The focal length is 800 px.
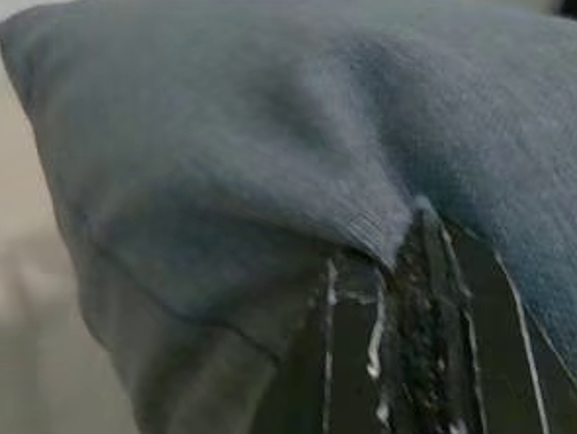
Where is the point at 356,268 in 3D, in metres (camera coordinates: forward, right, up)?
(0.093, 0.008, -0.006)

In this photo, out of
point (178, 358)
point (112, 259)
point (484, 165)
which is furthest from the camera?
point (112, 259)

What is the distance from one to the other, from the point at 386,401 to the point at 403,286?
0.70 inches

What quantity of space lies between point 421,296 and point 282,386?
0.063 ft

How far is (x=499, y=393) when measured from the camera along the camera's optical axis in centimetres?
7.6

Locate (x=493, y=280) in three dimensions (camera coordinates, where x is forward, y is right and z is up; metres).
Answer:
(0.087, 0.022, -0.007)

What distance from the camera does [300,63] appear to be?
0.142 m

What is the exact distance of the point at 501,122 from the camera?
121 millimetres

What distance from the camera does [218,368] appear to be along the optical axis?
12.6 cm

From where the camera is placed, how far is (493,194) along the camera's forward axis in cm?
11.0

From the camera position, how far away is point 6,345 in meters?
0.588

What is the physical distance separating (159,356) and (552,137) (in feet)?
0.243

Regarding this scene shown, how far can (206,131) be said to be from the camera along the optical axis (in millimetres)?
139

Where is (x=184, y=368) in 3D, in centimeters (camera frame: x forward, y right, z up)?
(13.5, -1.7, -2.5)

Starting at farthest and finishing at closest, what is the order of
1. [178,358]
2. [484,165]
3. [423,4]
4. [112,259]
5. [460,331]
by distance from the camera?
1. [423,4]
2. [112,259]
3. [178,358]
4. [484,165]
5. [460,331]

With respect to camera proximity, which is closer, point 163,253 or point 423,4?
point 163,253

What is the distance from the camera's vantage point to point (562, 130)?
0.396 feet

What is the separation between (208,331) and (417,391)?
2.19 inches

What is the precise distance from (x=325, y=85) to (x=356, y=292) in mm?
55

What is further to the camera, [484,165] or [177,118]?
[177,118]

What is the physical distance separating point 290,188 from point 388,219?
0.018 m

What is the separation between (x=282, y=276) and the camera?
11.5 cm

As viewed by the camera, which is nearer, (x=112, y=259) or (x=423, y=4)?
(x=112, y=259)
